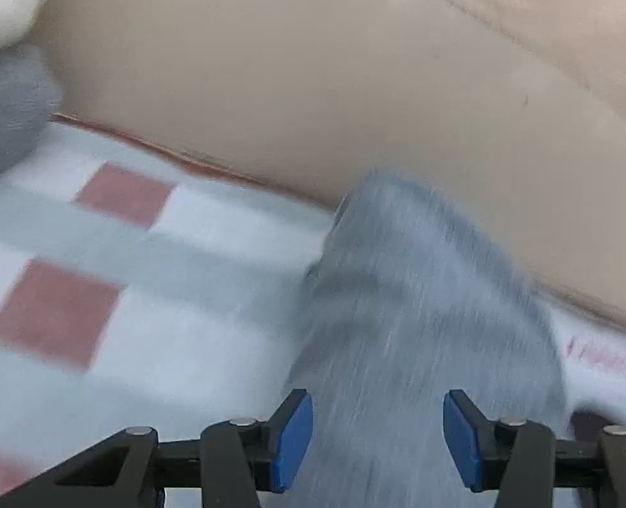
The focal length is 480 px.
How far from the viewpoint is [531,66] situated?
15.21 inches

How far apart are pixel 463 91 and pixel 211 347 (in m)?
0.307

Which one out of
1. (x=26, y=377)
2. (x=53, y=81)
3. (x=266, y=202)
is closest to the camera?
(x=26, y=377)

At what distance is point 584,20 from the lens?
13.88 inches

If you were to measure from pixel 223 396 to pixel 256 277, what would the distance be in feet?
0.374

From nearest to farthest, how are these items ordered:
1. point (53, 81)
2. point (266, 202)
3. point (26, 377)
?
point (26, 377) < point (53, 81) < point (266, 202)

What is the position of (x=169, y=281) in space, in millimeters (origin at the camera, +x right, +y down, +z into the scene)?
(-104, 18, 334)

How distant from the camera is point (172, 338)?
0.299 m

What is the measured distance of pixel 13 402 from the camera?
0.218 meters

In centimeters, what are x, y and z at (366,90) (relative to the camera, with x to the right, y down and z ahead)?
(4.4, -14.6, 40.6)

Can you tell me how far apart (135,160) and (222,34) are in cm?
13.5

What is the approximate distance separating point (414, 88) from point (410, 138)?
4.9 centimetres

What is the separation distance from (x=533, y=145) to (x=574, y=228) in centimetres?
12.5

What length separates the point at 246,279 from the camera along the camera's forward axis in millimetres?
365

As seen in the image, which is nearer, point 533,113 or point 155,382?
point 155,382

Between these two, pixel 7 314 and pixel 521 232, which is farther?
pixel 521 232

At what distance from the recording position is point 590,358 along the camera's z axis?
480 millimetres

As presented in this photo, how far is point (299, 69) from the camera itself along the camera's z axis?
39.3 centimetres

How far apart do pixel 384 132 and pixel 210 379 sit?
0.270 m

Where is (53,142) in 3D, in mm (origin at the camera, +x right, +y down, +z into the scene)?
(-238, -108, 384)

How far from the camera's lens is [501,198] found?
46.9 centimetres

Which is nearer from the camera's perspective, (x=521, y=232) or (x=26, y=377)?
(x=26, y=377)

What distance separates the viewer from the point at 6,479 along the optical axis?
0.185 m
